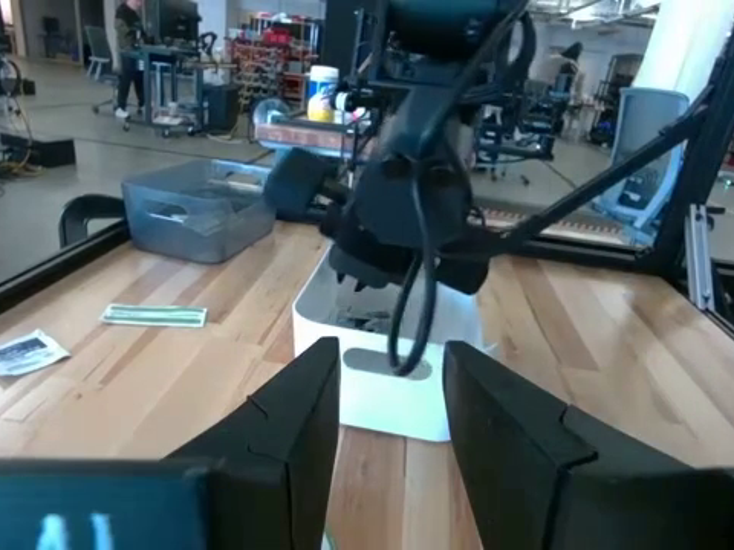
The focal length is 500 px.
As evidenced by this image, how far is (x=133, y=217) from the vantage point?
574 mm

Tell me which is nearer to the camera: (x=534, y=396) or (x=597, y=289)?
(x=534, y=396)

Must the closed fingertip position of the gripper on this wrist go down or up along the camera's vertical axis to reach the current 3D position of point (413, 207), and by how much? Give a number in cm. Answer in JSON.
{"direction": "up", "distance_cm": 5.7}

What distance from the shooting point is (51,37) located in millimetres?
4538

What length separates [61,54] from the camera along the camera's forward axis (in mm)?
4605

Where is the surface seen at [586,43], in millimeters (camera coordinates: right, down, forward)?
(1712, -1810, 3900)

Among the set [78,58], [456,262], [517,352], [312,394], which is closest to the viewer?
[312,394]

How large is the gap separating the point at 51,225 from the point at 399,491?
328.7 centimetres

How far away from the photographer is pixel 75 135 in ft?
13.232

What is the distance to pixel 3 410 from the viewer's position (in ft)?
1.063

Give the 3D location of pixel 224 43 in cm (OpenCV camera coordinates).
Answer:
(-123.8, -200.4, 426.2)

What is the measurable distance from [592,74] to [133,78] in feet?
12.859

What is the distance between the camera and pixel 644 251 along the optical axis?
0.741 m

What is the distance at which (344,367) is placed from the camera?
0.326m

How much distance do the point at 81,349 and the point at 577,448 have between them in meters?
0.426

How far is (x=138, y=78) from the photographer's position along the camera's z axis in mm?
4413

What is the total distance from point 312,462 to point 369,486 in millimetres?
254

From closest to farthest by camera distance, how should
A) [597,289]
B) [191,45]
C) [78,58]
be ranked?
[597,289]
[191,45]
[78,58]

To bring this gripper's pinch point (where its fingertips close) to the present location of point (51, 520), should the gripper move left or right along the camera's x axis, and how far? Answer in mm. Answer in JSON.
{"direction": "left", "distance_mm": 30}

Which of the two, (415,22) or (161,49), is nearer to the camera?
(415,22)

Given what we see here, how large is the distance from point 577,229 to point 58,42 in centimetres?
536.0

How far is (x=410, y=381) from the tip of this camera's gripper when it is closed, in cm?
21.9

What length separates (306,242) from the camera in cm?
68.9

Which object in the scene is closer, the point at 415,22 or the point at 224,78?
the point at 415,22

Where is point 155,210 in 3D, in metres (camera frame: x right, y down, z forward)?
(-0.243, -0.075, 0.563)

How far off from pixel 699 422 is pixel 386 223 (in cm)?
32.7

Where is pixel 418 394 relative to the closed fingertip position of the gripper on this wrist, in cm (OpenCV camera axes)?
(2.6, 5.9, 21.7)
